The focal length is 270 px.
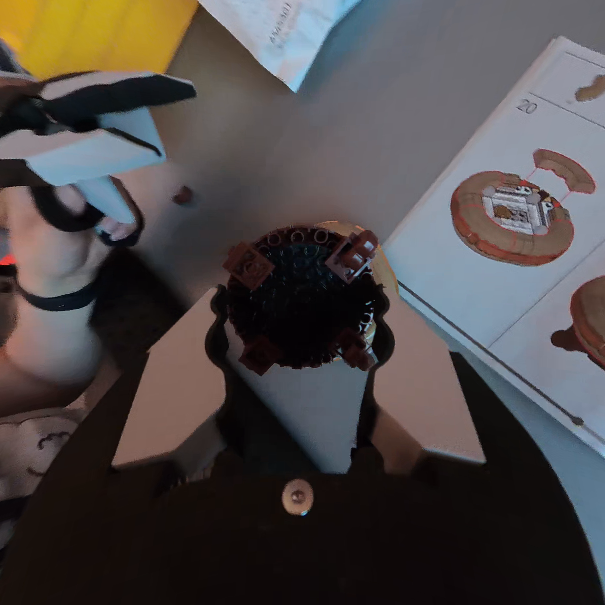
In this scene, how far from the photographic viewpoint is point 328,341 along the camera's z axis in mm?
144

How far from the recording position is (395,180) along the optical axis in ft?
0.668

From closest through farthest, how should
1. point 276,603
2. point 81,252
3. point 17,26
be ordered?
1. point 276,603
2. point 81,252
3. point 17,26

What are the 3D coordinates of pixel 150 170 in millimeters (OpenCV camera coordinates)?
(-164, -142, 297)

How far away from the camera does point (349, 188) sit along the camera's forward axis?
0.216 meters

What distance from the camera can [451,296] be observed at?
0.188 m

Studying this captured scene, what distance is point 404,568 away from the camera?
1.62 inches

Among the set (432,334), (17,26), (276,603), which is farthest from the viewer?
(17,26)

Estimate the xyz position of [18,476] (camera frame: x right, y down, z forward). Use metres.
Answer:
(-0.279, 0.171, 0.264)

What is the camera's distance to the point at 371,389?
0.076m

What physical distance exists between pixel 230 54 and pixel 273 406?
32.8 centimetres

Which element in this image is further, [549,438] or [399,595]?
[549,438]

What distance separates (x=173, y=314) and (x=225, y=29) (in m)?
0.275

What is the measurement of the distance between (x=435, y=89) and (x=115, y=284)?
329mm

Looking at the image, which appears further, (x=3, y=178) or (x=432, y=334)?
(x=3, y=178)

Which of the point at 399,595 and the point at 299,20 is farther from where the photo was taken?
the point at 299,20

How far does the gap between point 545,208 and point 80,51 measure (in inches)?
14.61

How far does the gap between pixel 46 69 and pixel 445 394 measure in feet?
1.163

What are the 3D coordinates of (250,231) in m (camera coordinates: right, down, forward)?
(-0.048, -0.064, 0.250)

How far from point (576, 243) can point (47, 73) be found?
1.321ft

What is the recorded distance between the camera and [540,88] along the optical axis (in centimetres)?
17.2

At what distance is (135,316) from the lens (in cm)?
27.3

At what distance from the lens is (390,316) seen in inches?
4.17
